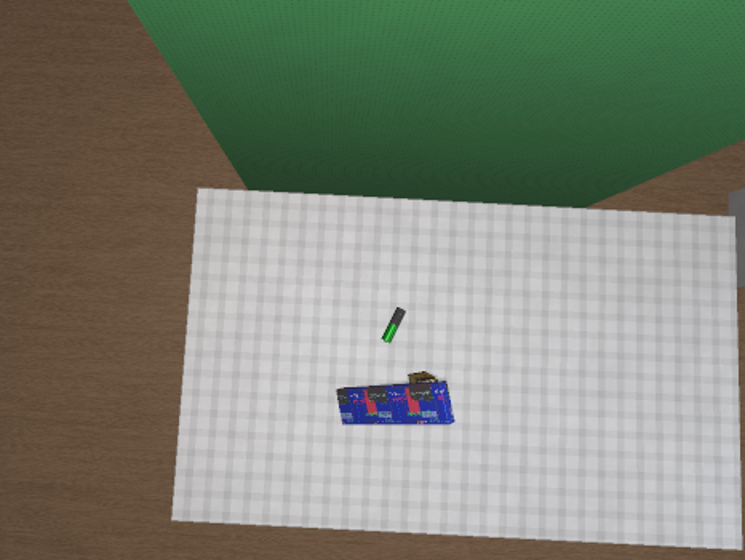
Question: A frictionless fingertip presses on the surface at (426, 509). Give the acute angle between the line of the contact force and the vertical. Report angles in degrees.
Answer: 0

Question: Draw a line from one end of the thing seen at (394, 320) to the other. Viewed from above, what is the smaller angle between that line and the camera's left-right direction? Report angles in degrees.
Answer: 63

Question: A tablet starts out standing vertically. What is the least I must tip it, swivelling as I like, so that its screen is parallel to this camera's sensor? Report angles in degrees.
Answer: 85

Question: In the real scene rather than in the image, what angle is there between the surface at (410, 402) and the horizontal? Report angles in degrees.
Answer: 47

